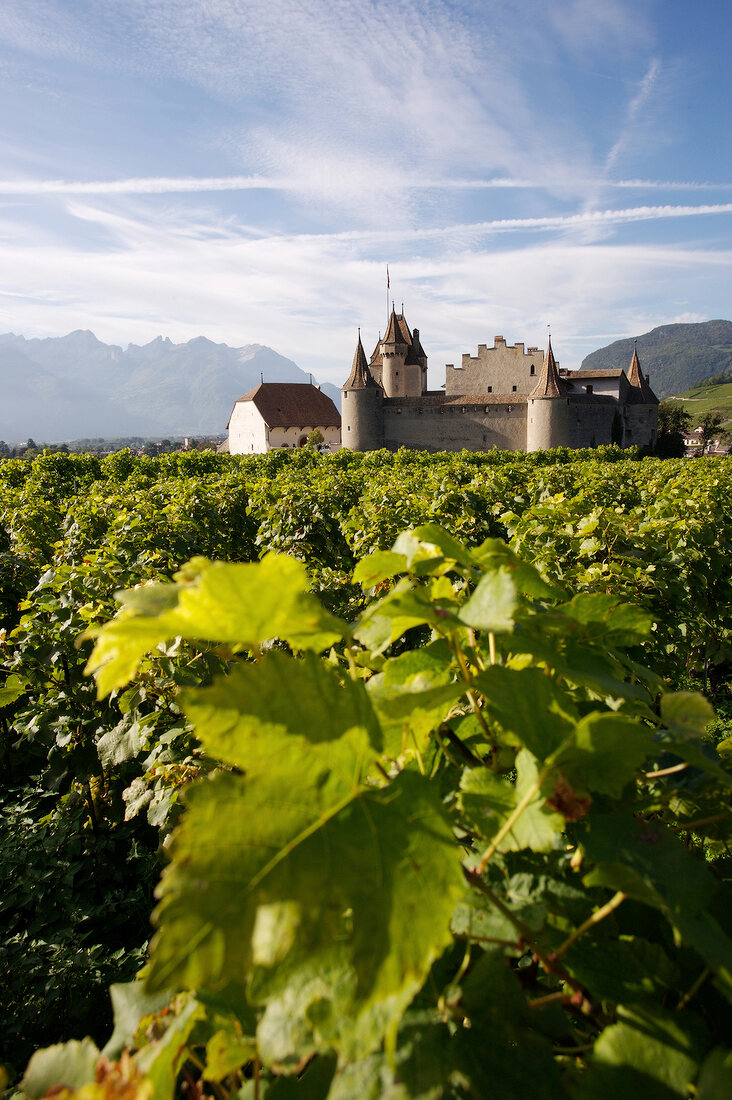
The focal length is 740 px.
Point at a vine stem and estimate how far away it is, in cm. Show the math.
Location: (509, 916)
Endpoints: (465, 867), (552, 970)
Size in the image = √((552 − 465)² + (970 − 867)²) = 135 px
True size ≈ 6.0 cm
Depth = focal length × true size ÷ size in the image = 740 × 6.0 ÷ 135 = 32.9 cm
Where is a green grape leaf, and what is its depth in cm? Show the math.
Location: (310, 898)
Endpoints: (161, 895), (456, 900)
Size in the image = √((456 − 161)² + (900 − 895)²) = 295 px
True size ≈ 13.0 cm
Depth = focal length × true size ÷ size in the image = 740 × 13.0 ÷ 295 = 32.6 cm
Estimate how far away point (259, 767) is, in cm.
32.7
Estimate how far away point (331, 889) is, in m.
0.325
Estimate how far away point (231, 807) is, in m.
0.326
